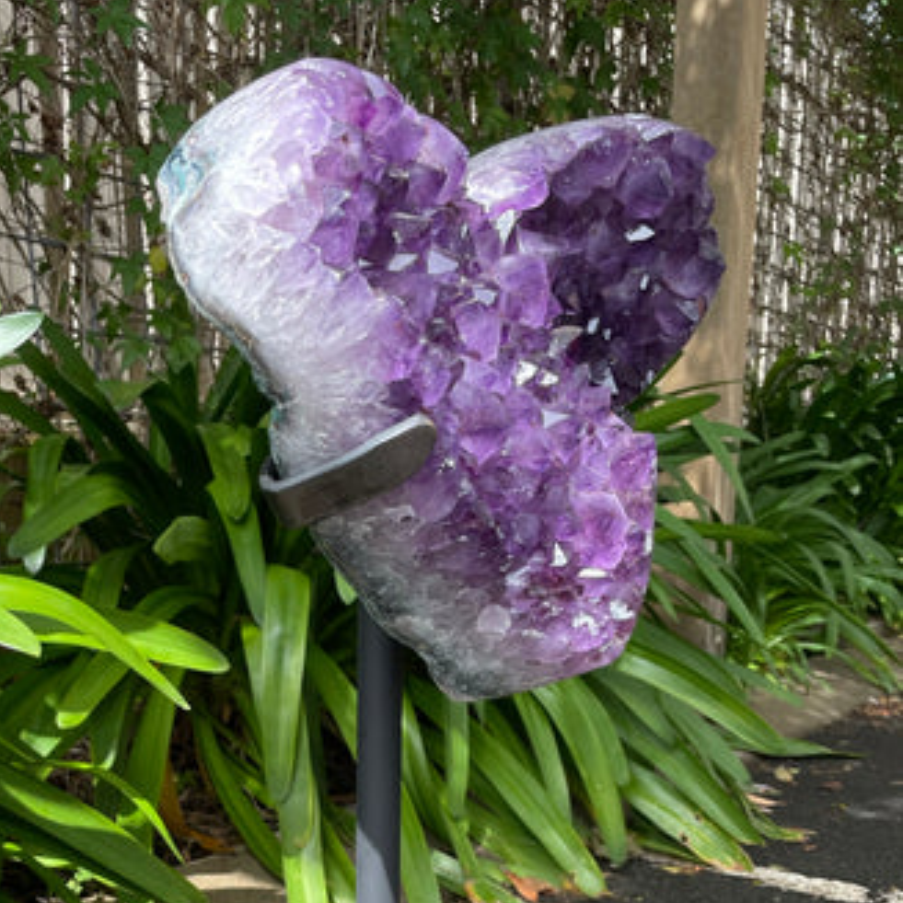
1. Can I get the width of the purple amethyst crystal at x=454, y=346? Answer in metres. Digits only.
0.42
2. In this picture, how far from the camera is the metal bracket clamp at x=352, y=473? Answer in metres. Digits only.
1.28
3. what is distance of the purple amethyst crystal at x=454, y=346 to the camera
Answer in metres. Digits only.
1.30
